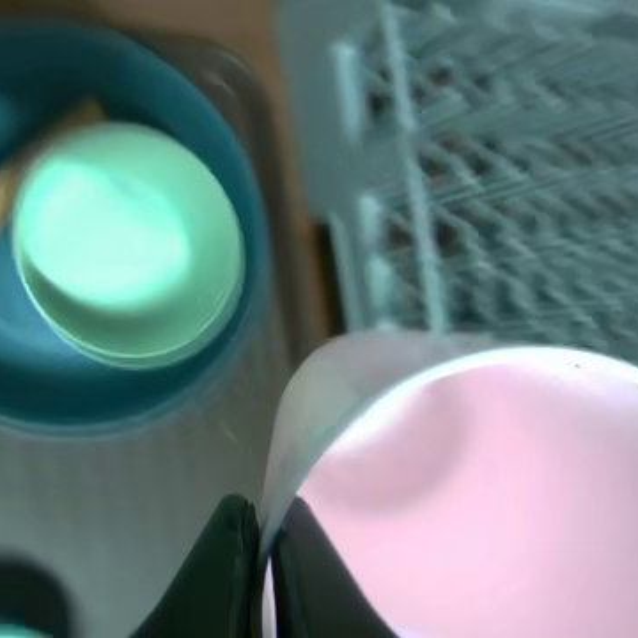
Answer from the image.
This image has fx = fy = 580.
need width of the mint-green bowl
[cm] 12.7
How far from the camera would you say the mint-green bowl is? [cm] 32.6
